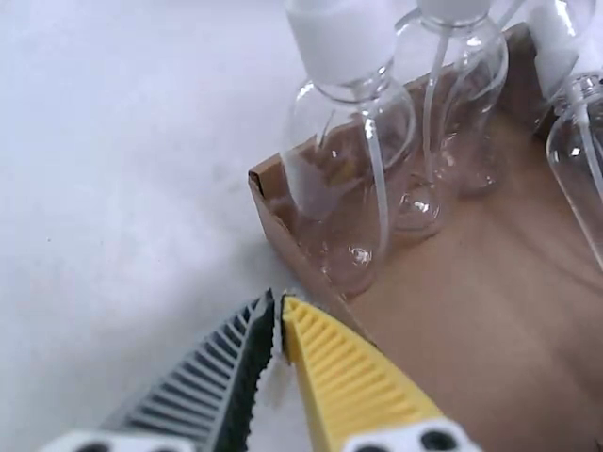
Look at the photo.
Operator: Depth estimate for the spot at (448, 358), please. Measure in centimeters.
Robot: 16.4 centimeters
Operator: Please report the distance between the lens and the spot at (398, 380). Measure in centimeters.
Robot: 9.8 centimeters
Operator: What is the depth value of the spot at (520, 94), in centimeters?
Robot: 20.4 centimeters
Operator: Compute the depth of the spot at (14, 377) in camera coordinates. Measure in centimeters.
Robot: 15.8 centimeters
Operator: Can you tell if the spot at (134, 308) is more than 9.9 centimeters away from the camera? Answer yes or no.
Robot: Yes
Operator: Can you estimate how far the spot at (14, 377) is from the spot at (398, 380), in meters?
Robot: 0.142 meters
